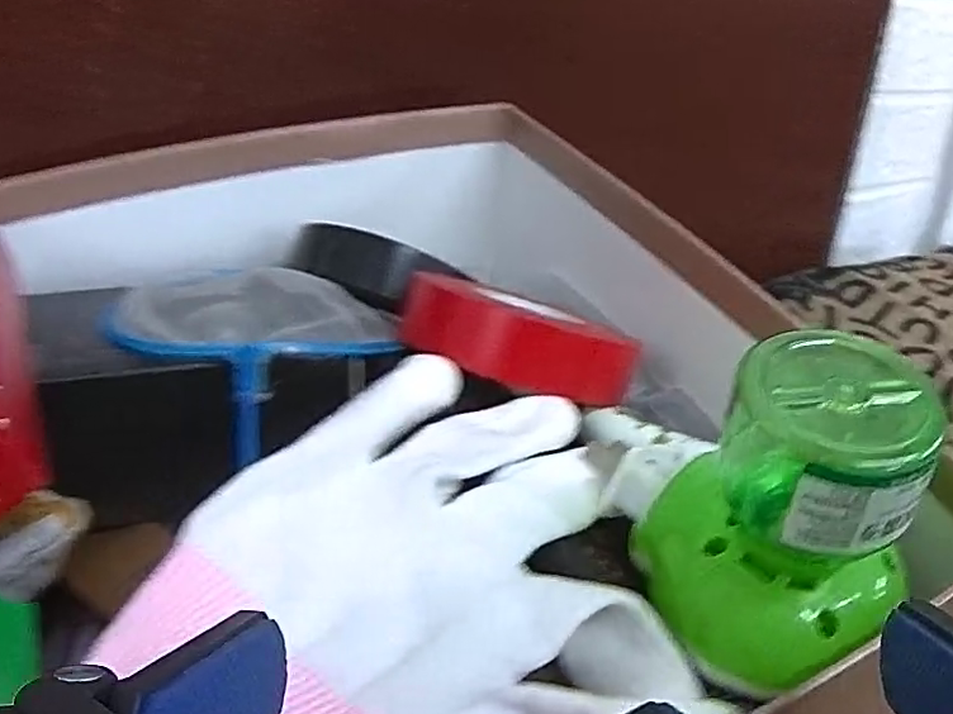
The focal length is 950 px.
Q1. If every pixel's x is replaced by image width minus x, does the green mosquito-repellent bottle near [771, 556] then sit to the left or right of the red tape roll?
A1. left

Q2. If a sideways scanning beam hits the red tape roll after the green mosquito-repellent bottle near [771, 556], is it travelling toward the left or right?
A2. left

